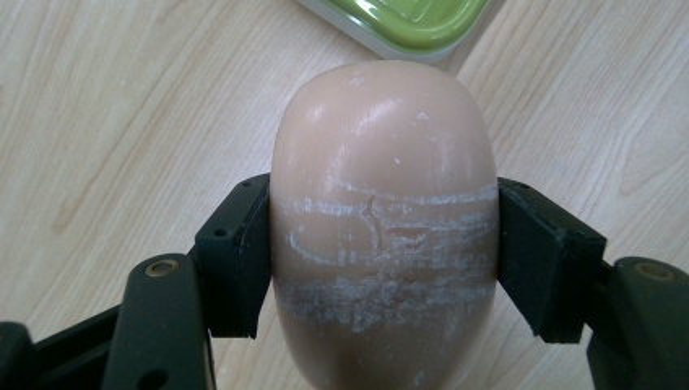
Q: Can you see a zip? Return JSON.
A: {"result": false}
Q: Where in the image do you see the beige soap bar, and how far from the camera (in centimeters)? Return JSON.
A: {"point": [382, 220], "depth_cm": 6.7}
